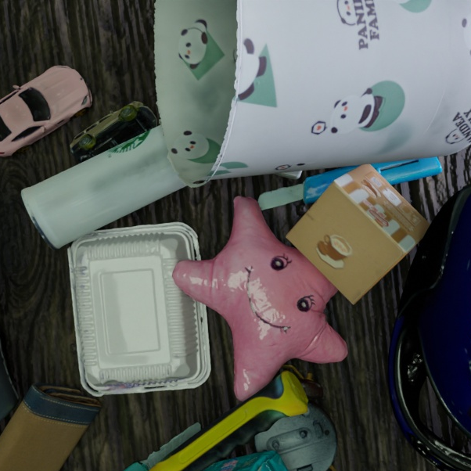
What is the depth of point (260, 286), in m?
0.674
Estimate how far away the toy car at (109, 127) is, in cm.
72.8
